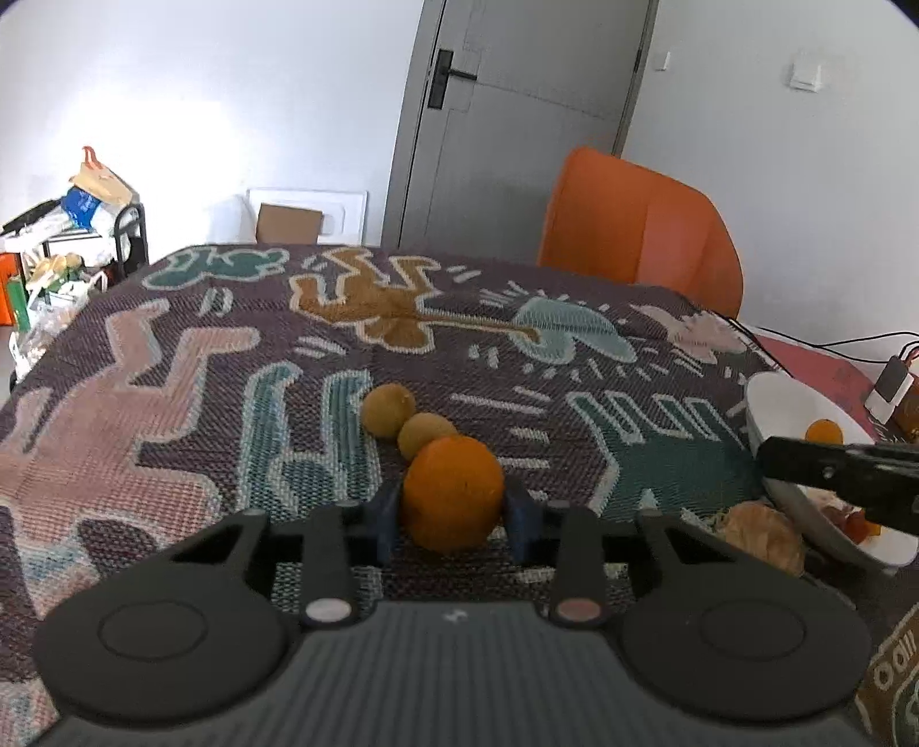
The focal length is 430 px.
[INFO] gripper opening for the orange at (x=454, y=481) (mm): 30
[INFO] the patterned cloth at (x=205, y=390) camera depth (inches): 8.2
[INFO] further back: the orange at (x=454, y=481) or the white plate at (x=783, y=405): white plate
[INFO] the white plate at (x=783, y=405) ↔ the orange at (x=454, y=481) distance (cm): 32.1
